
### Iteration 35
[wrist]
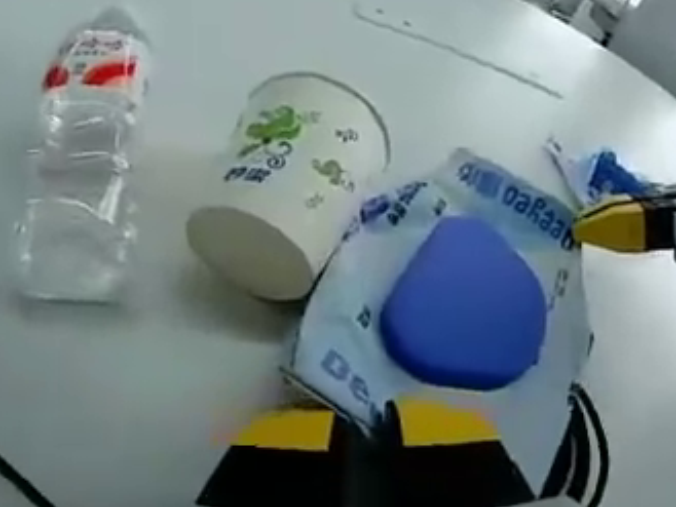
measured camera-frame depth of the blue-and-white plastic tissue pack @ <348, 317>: 15 cm

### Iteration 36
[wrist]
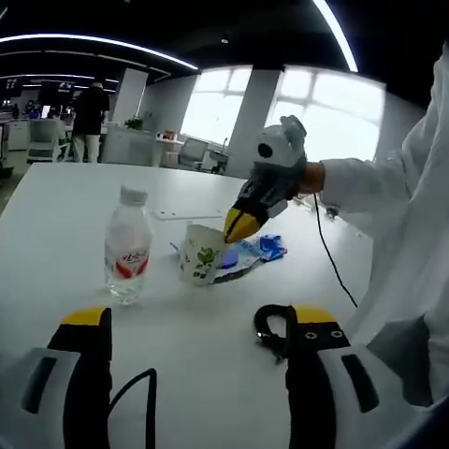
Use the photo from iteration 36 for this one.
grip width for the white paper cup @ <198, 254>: 6 cm
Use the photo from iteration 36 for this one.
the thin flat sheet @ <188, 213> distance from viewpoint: 64 cm
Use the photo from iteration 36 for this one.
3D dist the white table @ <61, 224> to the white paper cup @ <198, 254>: 34 cm
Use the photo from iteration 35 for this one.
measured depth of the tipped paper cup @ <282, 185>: 15 cm
